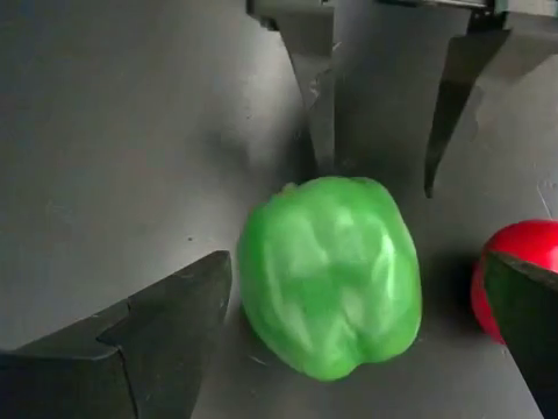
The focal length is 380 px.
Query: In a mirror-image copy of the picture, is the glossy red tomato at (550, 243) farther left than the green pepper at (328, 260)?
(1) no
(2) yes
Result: 2
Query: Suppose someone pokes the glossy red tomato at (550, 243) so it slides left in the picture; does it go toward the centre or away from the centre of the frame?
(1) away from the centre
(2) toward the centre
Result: 2
